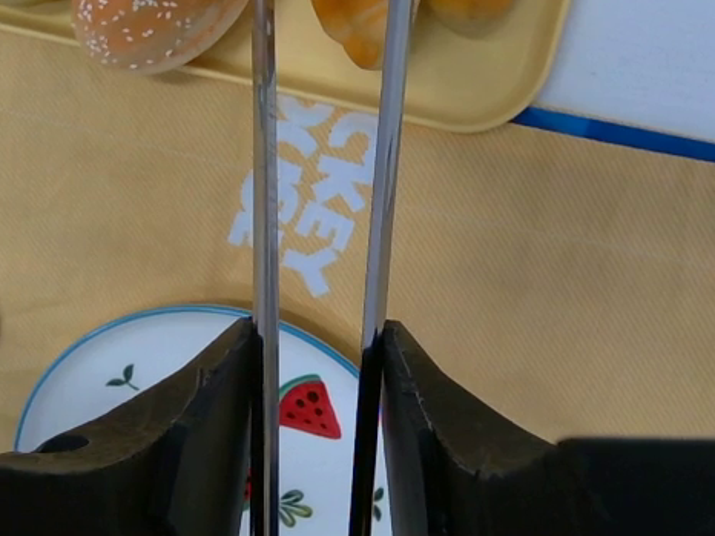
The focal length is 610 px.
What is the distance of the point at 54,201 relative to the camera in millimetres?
279

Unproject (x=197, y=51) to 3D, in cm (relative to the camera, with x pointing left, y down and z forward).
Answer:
(6.3, -8.5, 23.3)

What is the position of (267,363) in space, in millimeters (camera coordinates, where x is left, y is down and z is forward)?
(21, 23, 143)

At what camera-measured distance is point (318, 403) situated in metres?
0.289

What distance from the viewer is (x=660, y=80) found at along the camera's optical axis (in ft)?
0.826

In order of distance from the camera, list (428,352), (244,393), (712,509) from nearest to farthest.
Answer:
(712,509) < (244,393) < (428,352)

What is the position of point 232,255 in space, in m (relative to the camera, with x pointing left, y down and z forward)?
(0.058, -0.006, 0.280)

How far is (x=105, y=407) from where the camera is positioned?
0.298 meters

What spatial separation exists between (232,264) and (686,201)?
203 millimetres

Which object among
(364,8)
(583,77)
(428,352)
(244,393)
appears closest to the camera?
(244,393)

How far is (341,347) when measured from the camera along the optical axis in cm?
28.5

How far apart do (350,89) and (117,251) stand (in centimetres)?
13.3

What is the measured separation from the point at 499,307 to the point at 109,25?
0.651ft

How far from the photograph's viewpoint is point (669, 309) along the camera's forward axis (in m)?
0.274

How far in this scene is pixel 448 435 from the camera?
0.260 ft

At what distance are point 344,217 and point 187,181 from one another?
7.3 cm

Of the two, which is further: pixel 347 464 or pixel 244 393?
pixel 347 464

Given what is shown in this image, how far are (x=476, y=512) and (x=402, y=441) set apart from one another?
4.5 centimetres

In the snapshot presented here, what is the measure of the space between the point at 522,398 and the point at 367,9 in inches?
7.36

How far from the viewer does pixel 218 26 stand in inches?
8.98

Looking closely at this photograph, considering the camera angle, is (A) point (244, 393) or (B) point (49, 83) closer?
(A) point (244, 393)

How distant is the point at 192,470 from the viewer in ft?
0.282

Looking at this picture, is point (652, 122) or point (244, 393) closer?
point (244, 393)
